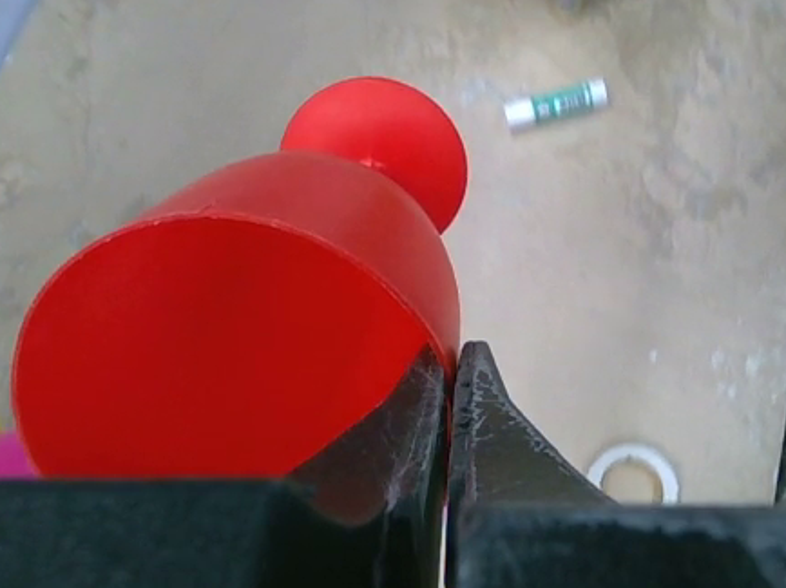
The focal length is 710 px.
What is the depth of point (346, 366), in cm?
18.5
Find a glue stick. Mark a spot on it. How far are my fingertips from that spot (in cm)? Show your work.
Where the fingertips would meet: pixel (457, 360), depth ≈ 14.8 cm
Glue stick: pixel (582, 98), depth ≈ 55.5 cm
Forward = object depth - fingertip depth = 55.5 - 14.8 = 40.7 cm
Right of the fingertips ≈ 7.6 cm
Down from the fingertips ≈ -13.7 cm
Total distance = √(forward² + right² + down²) = √(40.7² + 7.6² + (-13.7)²) = 43.6 cm
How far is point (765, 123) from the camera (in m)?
0.56
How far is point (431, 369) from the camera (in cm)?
12.6
